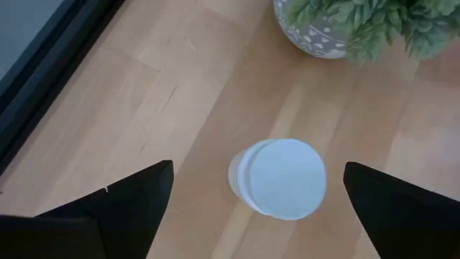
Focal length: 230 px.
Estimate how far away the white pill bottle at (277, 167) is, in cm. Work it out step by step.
Actual size ≈ 3.5 cm
Edges: (277, 138), (277, 218)
Size in the image = 218 - 138 = 80 px
Distance = focal length * actual size / size in the image = 230 * 3.5 / 80 = 10.1 cm
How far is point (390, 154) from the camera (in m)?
0.19
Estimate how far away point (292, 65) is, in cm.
19.3
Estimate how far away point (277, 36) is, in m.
0.20
